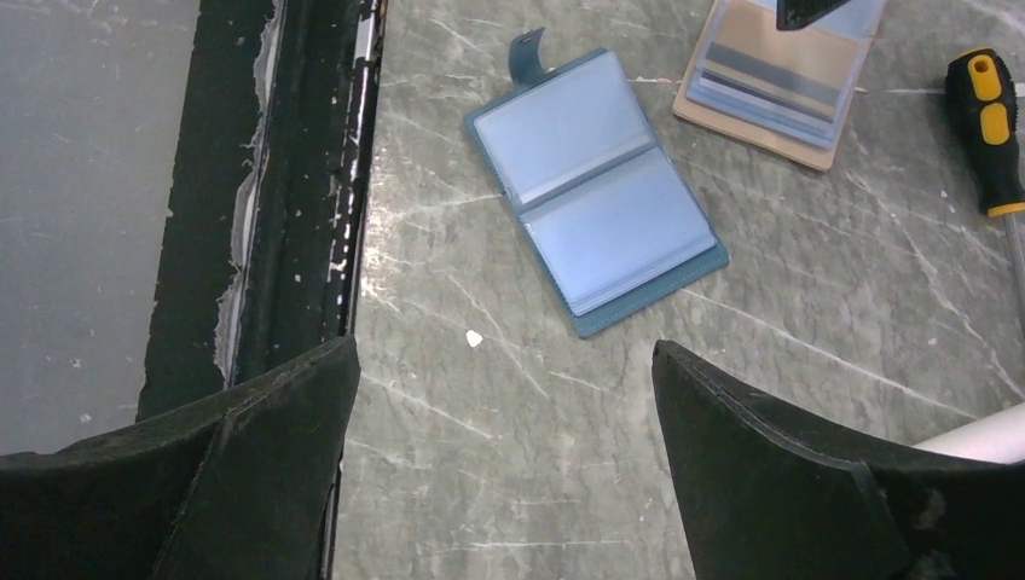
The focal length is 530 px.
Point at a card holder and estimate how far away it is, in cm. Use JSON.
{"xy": [617, 230], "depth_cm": 31.2}
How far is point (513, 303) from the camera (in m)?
0.32
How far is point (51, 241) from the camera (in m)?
0.33
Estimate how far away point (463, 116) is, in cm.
33.7
